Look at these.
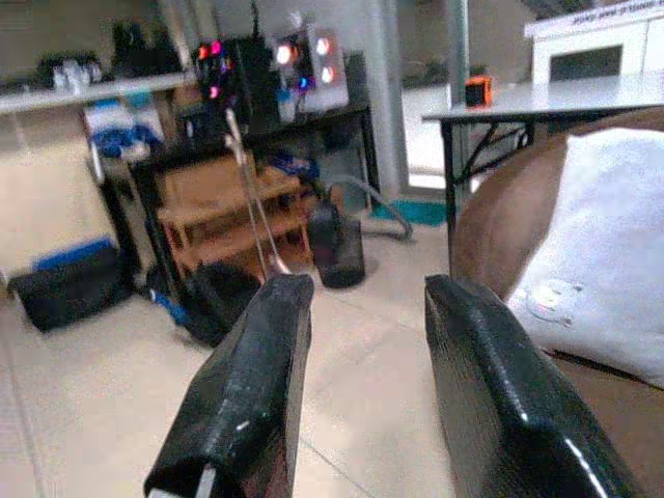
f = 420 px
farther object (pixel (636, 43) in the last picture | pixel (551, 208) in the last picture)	pixel (636, 43) in the last picture
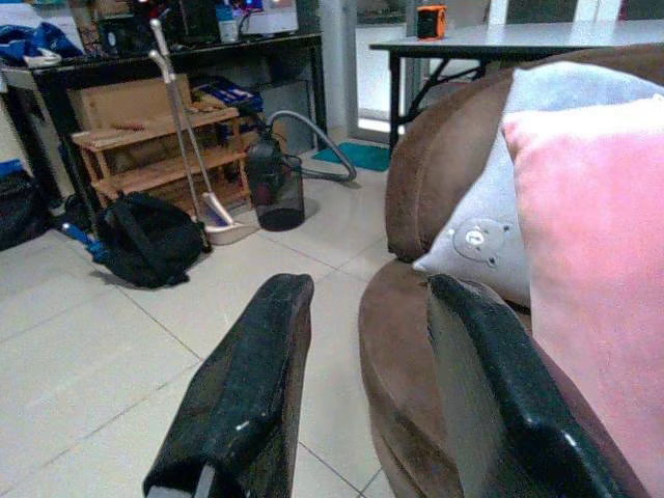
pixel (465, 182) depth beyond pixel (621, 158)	409 millimeters
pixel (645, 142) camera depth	314 millimeters
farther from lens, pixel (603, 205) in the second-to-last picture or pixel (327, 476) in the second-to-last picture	pixel (327, 476) in the second-to-last picture
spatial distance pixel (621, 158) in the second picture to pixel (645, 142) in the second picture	18 millimeters
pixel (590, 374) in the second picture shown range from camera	336 millimeters
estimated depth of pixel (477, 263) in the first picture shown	806 millimeters
